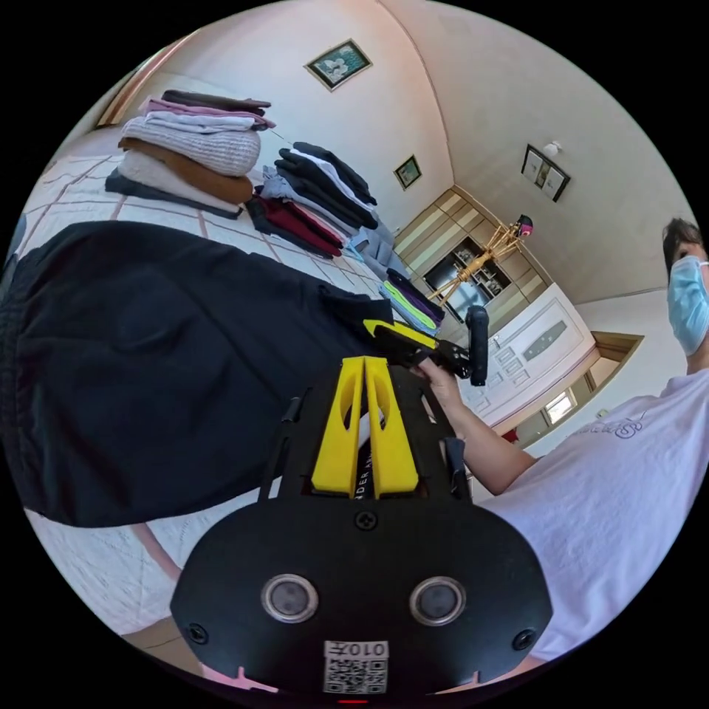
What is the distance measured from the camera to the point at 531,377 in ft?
8.478

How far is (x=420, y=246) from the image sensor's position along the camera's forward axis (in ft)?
15.534

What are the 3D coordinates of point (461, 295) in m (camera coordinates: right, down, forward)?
(2.719, -1.708, 4.761)

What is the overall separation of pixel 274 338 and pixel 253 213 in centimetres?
72.7

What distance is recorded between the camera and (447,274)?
4687 millimetres

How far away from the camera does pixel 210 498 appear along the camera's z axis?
120 mm

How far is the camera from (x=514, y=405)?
2.731 metres

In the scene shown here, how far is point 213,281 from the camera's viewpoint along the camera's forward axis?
25.6 cm

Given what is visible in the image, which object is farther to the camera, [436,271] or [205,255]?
[436,271]

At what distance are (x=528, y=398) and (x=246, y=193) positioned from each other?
12.899 ft

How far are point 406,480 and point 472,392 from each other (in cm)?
359.6

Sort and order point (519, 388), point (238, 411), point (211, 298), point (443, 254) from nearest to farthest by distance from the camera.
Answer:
point (238, 411)
point (211, 298)
point (519, 388)
point (443, 254)

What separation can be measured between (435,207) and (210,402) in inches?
243.15

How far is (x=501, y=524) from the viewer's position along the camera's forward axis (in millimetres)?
41

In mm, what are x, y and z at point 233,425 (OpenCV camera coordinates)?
(-118, 61, 175)

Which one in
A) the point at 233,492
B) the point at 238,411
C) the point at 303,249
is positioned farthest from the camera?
the point at 303,249

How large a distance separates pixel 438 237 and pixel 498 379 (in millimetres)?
3776

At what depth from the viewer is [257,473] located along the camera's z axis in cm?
16.6

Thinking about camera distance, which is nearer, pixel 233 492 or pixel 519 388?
pixel 233 492

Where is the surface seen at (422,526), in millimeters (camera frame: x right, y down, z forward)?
(18, 44, 44)

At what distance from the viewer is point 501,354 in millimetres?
2852

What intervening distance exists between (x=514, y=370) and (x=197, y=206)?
3.844m

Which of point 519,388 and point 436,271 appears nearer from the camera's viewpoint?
point 519,388
